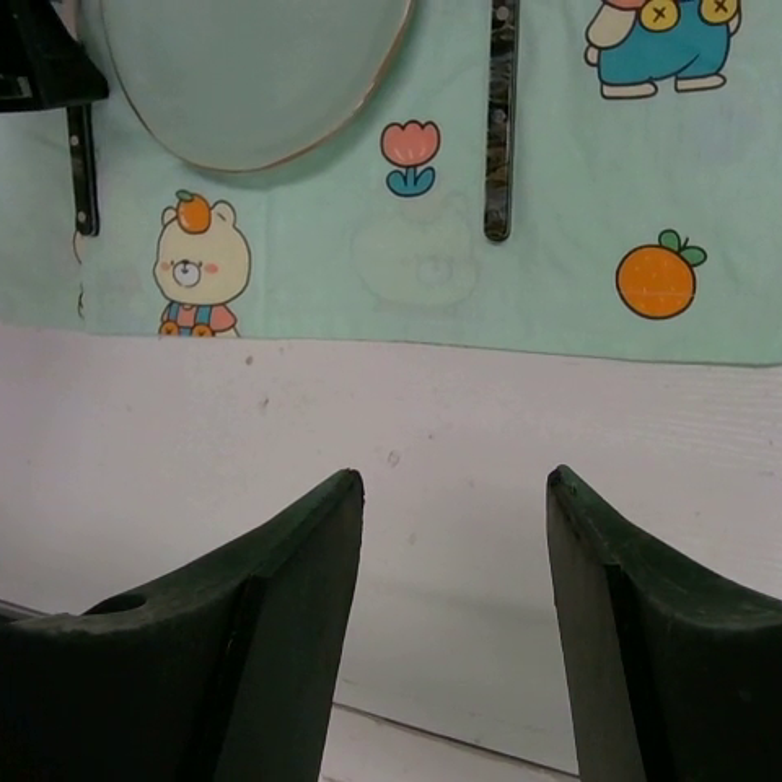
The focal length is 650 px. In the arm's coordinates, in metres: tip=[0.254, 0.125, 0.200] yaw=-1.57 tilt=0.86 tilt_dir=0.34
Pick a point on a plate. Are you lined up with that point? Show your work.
Plate: pixel (238, 85)
Spot straight below the gripper: (598, 407)
Gap right in the image ≈ -0.196 m
Gap up in the image ≈ 0.176 m
Image right, in the arm's axes = (cos(yaw), sin(yaw)) = (cos(-1.57), sin(-1.57)) = (0.001, -1.000)
Image up, in the arm's axes = (-sin(yaw), cos(yaw)) = (1.000, 0.001)
Move = gap right × image right + gap up × image up = -0.196 × (0.001, -1.000) + 0.176 × (1.000, 0.001) = (0.176, 0.196) m
Target = tip + move = (0.254, 0.125) + (0.176, 0.196) = (0.430, 0.321) m
Length of the move = √(0.176² + 0.196²) = 0.263 m
Lined up (within 0.02 m)? 0.263 ≥ 0.02, so no
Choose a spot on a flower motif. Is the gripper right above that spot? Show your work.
Flower motif: pixel (412, 142)
Spot straight below the gripper: (598, 407)
Gap right in the image ≈ -0.093 m
Gap up in the image ≈ 0.133 m
Image right, in the arm's axes = (cos(yaw), sin(yaw)) = (cos(-1.57), sin(-1.57)) = (0.001, -1.000)
Image up, in the arm's axes = (-sin(yaw), cos(yaw)) = (1.000, 0.001)
Move = gap right × image right + gap up × image up = -0.093 × (0.001, -1.000) + 0.133 × (1.000, 0.001) = (0.133, 0.093) m
Target = tip + move = (0.254, 0.125) + (0.133, 0.093) = (0.387, 0.218) m
Length of the move = √(0.133² + 0.093²) = 0.162 m
Lined up (within 0.02 m)? 0.162 ≥ 0.02, so no
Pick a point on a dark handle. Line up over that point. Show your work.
Dark handle: pixel (79, 170)
Spot straight below the gripper: (598, 407)
Gap right in the image ≈ -0.322 m
Gap up in the image ≈ 0.143 m
Image right, in the arm's axes = (cos(yaw), sin(yaw)) = (cos(-1.57), sin(-1.57)) = (0.001, -1.000)
Image up, in the arm's axes = (-sin(yaw), cos(yaw)) = (1.000, 0.001)
Move = gap right × image right + gap up × image up = -0.322 × (0.001, -1.000) + 0.143 × (1.000, 0.001) = (0.143, 0.322) m
Target = tip + move = (0.254, 0.125) + (0.143, 0.322) = (0.397, 0.447) m
Length of the move = √(0.143² + 0.322²) = 0.352 m
Lined up before moving (within 0.02 m)? 0.352 ≥ 0.02, so no
